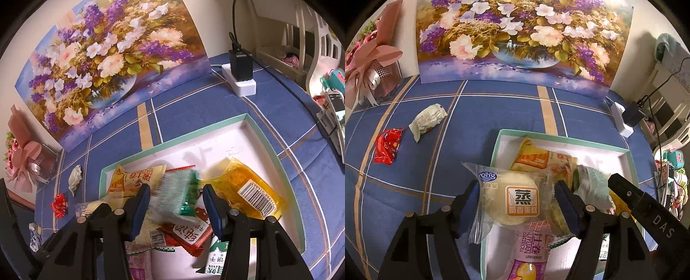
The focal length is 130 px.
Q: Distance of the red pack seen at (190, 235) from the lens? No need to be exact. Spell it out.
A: Thirteen centimetres.
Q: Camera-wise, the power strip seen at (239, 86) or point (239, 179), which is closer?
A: Point (239, 179).
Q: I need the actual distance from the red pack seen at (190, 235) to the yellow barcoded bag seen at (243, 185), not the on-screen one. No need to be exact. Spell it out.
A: Eight centimetres.
